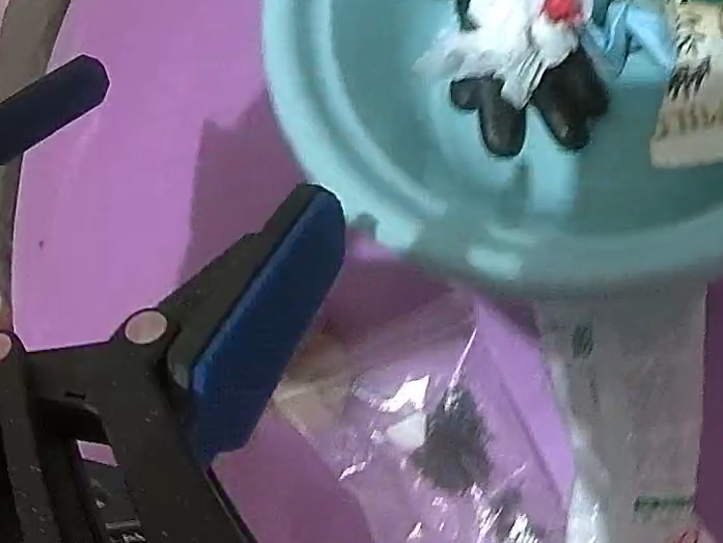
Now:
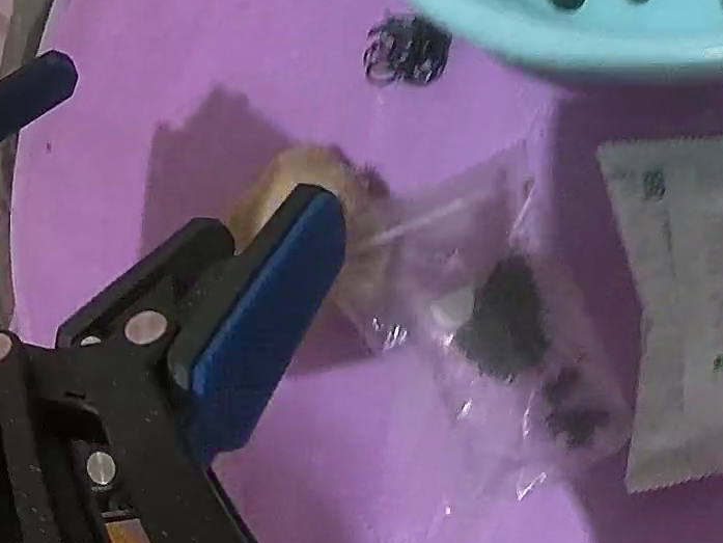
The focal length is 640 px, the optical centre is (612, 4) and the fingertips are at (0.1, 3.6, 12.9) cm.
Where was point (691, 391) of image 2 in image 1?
[613, 526]
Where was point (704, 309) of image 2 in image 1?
[627, 458]
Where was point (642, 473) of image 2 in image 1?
out of view
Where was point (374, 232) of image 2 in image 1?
[331, 372]
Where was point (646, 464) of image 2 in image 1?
out of view
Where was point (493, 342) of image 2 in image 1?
[444, 461]
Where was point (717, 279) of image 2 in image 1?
[639, 432]
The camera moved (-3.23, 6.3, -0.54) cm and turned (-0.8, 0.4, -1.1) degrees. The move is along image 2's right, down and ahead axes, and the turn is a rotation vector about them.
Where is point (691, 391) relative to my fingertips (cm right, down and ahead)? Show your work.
Same point in image 1: (613, 526)
Lens distortion: too large to triangulate
Estimated depth ≈ 19.5 cm
Right of the camera ≈ 2.8 cm
Down from the camera ≈ 13.7 cm
From the fingertips = (right, down, depth) − fingertips = (2.8, 13.7, 19.5) − (0.1, 3.6, 12.9) = (2.7, 10.1, 6.6) cm
Would the fingertips close on that exact spot? no
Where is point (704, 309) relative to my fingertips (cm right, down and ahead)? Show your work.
Same point in image 1: (627, 458)
Lens distortion: too large to triangulate
Estimated depth ≈ 21.1 cm
Right of the camera ≈ 3.3 cm
Down from the camera ≈ 11.0 cm
From the fingertips = (right, down, depth) − fingertips = (3.3, 11.0, 21.1) − (0.1, 3.6, 12.9) = (3.2, 7.4, 8.2) cm
Would the fingertips close on that exact spot? no
